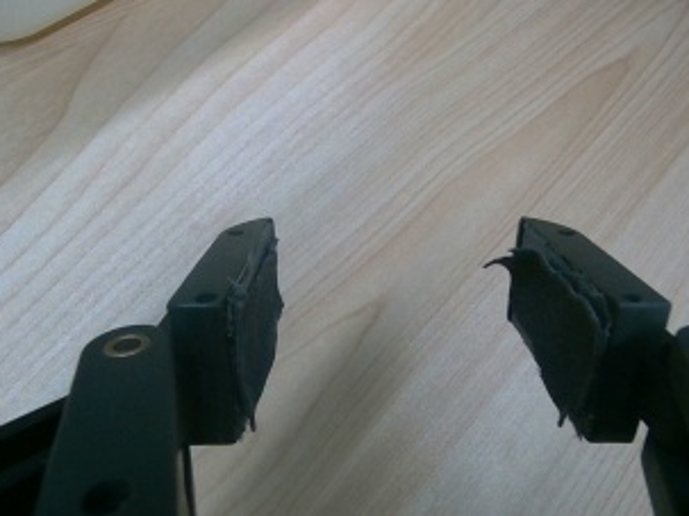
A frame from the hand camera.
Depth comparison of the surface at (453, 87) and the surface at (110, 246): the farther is the surface at (453, 87).
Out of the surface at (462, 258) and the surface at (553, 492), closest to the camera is the surface at (553, 492).
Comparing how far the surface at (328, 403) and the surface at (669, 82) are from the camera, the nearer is the surface at (328, 403).
